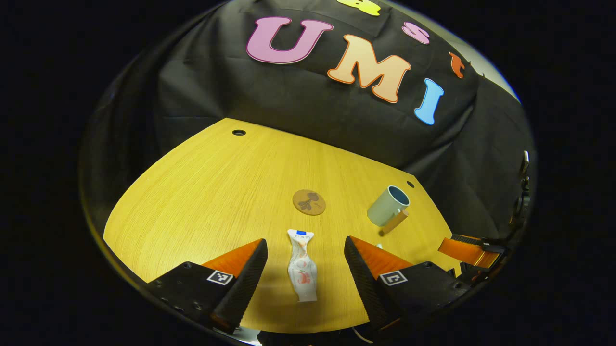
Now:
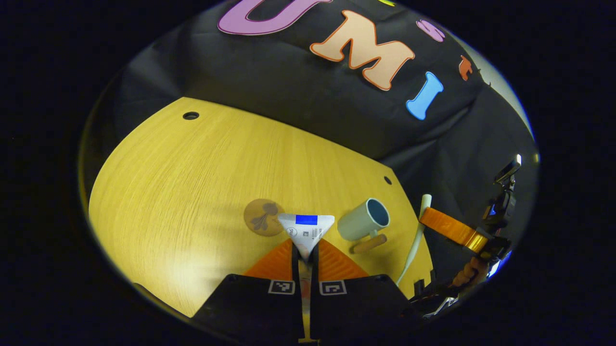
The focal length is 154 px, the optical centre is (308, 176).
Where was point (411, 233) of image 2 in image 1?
[437, 230]
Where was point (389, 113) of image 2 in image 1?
[401, 123]
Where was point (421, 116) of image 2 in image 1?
[430, 121]
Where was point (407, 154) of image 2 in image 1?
[425, 159]
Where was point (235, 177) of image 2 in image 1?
[283, 175]
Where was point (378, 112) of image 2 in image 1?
[392, 124]
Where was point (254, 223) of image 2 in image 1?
[301, 205]
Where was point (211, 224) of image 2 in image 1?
[267, 204]
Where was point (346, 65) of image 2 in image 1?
[358, 86]
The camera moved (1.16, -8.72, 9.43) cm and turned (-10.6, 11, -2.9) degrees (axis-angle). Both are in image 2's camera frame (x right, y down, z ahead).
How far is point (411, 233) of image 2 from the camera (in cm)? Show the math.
Same point in image 1: (437, 230)
Lens distortion: too large to triangulate
Depth by eye ≈ 46.5 cm
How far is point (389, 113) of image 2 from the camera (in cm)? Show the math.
Same point in image 1: (401, 123)
Lens distortion: too large to triangulate
Depth by eye ≈ 53.3 cm
